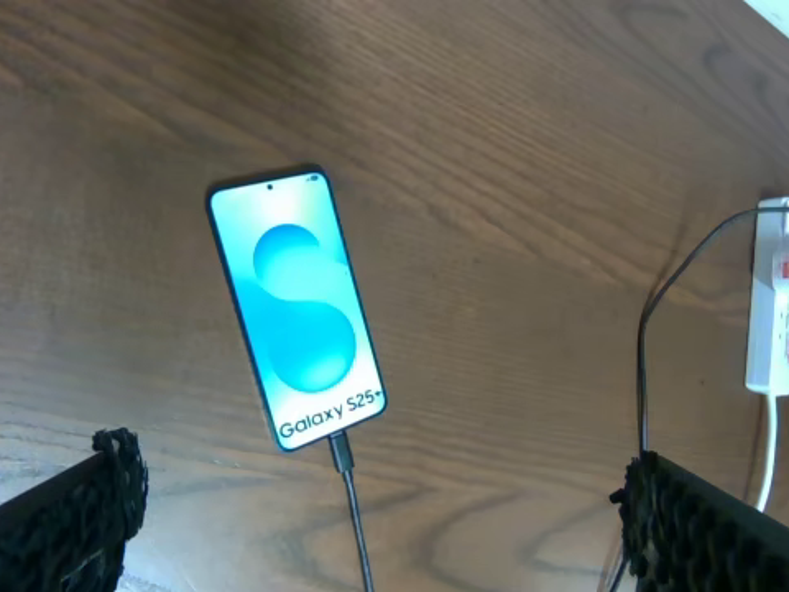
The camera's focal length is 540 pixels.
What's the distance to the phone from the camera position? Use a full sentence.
In this image, the depth of the phone is roughly 0.308 meters.
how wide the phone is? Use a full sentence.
The physical width of the phone comes out to 0.071 meters.
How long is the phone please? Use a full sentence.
The maximum extent of the phone is roughly 0.157 meters.
